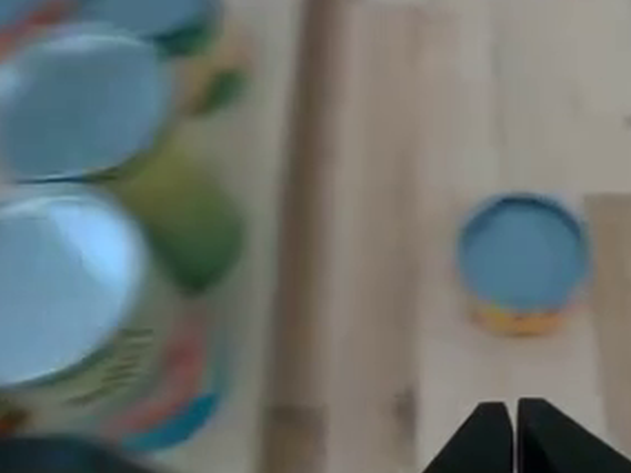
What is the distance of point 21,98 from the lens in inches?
11.04

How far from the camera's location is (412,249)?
0.382 meters

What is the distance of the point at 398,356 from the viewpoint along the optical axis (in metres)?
0.353

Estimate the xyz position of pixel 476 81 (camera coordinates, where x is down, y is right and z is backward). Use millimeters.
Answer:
(-93, 97, -431)

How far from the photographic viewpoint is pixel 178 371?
269 millimetres

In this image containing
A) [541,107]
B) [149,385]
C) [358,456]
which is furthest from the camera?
[541,107]

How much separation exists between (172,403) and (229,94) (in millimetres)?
181

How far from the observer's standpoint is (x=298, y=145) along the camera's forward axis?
1.401 ft

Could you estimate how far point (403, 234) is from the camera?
0.388 meters

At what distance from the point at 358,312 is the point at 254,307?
62 mm

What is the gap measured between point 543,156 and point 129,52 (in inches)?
8.90

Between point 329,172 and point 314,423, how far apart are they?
14.4 cm

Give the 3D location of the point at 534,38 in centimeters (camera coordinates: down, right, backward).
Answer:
(-12.2, 13.5, -44.0)

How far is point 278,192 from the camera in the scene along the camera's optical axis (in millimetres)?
366

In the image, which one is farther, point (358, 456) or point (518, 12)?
point (518, 12)

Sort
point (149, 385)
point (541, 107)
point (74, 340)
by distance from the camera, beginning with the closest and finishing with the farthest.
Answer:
point (74, 340)
point (149, 385)
point (541, 107)

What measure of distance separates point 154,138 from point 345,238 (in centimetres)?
15.1

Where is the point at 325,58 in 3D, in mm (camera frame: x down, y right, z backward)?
(-107, 8, -456)

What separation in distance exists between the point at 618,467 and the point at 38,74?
260 mm

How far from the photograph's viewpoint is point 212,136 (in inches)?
15.24

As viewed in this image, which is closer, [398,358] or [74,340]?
[74,340]

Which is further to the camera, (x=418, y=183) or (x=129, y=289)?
(x=418, y=183)

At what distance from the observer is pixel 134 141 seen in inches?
10.21
